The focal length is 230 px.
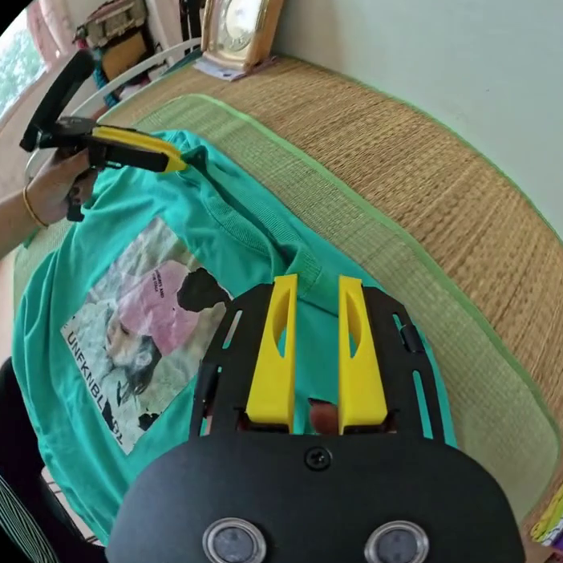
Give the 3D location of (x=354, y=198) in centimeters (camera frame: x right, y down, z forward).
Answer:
(9.6, -11.3, 28.1)

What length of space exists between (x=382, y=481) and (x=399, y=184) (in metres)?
0.346

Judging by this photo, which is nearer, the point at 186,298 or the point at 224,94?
the point at 186,298

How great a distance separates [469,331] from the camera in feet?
0.670

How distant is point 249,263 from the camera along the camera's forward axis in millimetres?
265

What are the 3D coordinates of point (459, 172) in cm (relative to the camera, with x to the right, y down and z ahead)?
(29.1, -18.8, 27.5)

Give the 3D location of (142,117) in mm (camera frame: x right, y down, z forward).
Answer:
(-405, -447, 468)

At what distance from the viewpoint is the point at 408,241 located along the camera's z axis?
0.821ft

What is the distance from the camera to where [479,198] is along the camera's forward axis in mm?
256

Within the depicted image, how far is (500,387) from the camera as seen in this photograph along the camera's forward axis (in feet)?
0.566

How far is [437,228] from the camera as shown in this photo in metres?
0.251

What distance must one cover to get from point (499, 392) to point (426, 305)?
15.7 centimetres

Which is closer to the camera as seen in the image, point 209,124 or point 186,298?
point 186,298

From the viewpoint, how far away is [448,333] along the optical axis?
0.208 metres

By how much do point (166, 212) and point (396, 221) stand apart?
0.332 m

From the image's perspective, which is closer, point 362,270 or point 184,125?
point 362,270

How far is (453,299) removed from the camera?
0.220 m

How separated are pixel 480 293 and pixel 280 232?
0.884 feet

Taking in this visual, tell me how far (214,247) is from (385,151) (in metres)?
0.305

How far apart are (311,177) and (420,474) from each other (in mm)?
330

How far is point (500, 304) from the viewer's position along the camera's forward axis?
206 mm
